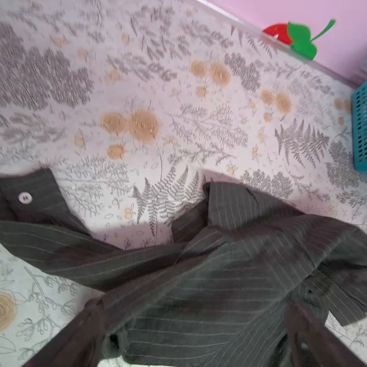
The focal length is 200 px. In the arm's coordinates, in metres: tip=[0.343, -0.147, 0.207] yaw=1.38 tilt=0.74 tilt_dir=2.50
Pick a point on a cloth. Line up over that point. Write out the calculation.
Cloth: at (213, 286)
Spot straight below the gripper: (142, 265)
Gap right in the picture ≈ 0.086 m
Gap up in the picture ≈ -0.026 m
Picture right, in the arm's axes = (cos(yaw), sin(yaw)) = (cos(1.38), sin(1.38)) = (0.190, 0.982)
Picture up, in the arm's axes = (-sin(yaw), cos(yaw)) = (-0.982, 0.190)
Move = gap right * picture right + gap up * picture up = 0.086 * (0.190, 0.982) + (-0.026) * (-0.982, 0.190) = (0.042, 0.080) m
Target = tip + move = (0.343, -0.147) + (0.042, 0.080) = (0.385, -0.067) m
Length of the move = sqrt(0.042^2 + 0.080^2) = 0.090 m
Lined up before the move (within 0.02 m)? 0.090 >= 0.02, so no
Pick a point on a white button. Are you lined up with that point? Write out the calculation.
White button: at (25, 197)
Spot straight below the gripper: (142, 265)
Gap right in the picture ≈ -0.129 m
Gap up in the picture ≈ 0.072 m
Picture right, in the arm's axes = (cos(yaw), sin(yaw)) = (cos(1.38), sin(1.38)) = (0.190, 0.982)
Picture up, in the arm's axes = (-sin(yaw), cos(yaw)) = (-0.982, 0.190)
Move = gap right * picture right + gap up * picture up = -0.129 * (0.190, 0.982) + 0.072 * (-0.982, 0.190) = (-0.095, -0.113) m
Target = tip + move = (0.343, -0.147) + (-0.095, -0.113) = (0.248, -0.260) m
Length of the move = sqrt((-0.095)^2 + (-0.113)^2) = 0.148 m
Lined up (within 0.02 m)? 0.148 >= 0.02, so no
